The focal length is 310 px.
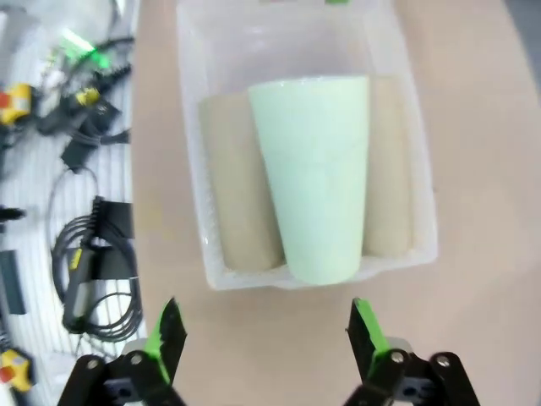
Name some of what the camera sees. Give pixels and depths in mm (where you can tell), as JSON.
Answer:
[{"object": "mint cup", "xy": [314, 178], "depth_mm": 190}, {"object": "basket", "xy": [193, 169]}]

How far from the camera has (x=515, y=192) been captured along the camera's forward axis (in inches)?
12.26

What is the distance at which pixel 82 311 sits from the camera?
459mm

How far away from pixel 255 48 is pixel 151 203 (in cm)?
22.5

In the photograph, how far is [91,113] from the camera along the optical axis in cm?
48.5

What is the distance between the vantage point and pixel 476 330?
312mm

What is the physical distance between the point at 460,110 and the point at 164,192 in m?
0.375

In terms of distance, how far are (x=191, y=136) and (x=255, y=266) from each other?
0.426 feet

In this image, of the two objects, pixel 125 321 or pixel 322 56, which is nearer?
pixel 322 56

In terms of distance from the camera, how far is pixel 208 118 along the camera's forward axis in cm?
24.4

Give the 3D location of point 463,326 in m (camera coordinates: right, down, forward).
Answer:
(0.239, 0.139, 0.313)

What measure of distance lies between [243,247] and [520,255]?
0.356 meters

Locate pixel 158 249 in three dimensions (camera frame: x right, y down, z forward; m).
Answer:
(-0.132, 0.041, 0.342)

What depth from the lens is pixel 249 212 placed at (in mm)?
261

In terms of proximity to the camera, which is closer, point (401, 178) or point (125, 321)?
point (401, 178)

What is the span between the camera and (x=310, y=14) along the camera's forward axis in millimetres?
332

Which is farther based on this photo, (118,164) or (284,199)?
(118,164)

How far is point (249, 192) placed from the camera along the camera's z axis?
0.254m
